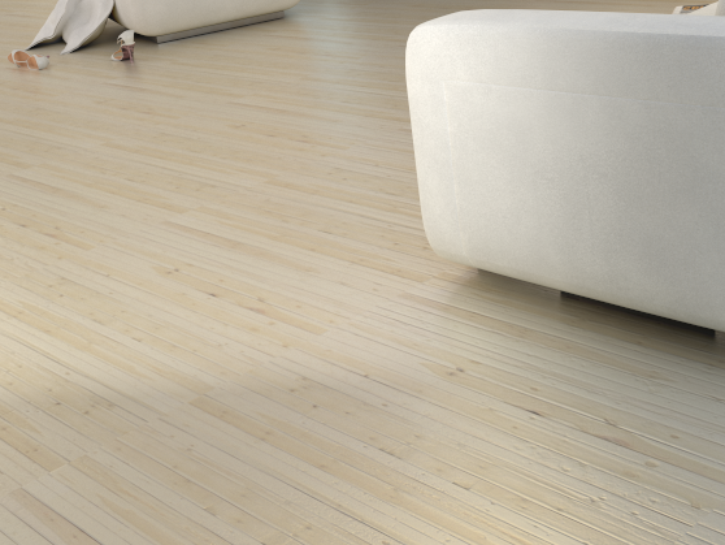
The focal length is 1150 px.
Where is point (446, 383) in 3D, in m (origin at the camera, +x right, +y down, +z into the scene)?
(0.15, 0.19, 2.04)

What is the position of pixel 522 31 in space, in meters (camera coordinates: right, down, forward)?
(0.28, -0.42, 2.00)

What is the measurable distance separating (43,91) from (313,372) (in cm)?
314

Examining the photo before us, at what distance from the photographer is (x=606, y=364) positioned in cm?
203

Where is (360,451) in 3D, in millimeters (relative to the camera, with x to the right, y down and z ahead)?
(-4, 287, 1860)

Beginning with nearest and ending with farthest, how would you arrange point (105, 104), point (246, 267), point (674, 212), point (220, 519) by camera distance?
point (220, 519) < point (674, 212) < point (246, 267) < point (105, 104)

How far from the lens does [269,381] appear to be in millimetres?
2125

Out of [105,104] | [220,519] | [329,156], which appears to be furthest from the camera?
[105,104]

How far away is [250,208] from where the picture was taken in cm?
306

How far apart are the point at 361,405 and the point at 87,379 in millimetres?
579

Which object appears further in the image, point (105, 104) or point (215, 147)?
point (105, 104)

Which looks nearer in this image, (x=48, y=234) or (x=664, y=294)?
(x=664, y=294)

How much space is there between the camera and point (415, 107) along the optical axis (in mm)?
2259

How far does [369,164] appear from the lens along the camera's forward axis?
3.29 m

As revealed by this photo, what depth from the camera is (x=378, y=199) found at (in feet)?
9.82

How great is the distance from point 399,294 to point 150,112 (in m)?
2.11

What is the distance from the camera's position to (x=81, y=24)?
5.85 meters

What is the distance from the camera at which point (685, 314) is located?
1.98 metres

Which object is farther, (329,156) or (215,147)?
(215,147)

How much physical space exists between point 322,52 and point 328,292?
256cm

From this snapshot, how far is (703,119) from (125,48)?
3.83m

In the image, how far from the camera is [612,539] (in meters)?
1.58

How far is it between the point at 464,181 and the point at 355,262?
0.46 metres
